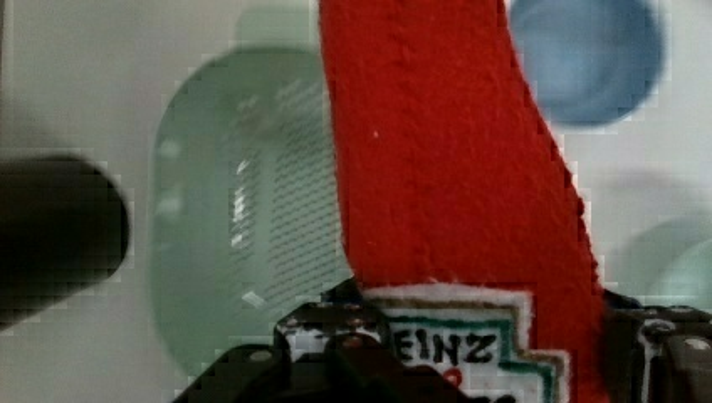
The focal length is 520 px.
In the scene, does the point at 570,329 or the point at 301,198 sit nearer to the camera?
the point at 570,329

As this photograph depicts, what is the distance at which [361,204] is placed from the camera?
125mm

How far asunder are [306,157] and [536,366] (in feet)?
0.852

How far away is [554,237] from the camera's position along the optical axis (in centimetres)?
12.3

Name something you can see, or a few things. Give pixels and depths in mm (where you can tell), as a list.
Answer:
- strainer (244, 209)
- held ketchup (445, 158): 123 mm

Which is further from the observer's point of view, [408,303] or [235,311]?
[235,311]

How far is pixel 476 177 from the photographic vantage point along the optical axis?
4.86 inches

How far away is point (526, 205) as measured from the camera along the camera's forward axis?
0.405ft

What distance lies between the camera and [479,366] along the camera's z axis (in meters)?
0.124

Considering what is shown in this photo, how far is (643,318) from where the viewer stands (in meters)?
0.126

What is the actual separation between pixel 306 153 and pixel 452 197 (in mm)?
248

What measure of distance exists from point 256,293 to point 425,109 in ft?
0.860

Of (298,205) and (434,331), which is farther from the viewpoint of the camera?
(298,205)

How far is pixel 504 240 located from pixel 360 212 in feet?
0.115

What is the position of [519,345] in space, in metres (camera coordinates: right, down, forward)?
(0.037, 0.035, 0.124)

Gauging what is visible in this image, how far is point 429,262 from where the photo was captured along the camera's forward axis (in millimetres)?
124

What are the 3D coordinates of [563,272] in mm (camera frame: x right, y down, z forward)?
(48, 18, 124)

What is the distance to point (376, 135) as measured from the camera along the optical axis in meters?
0.124
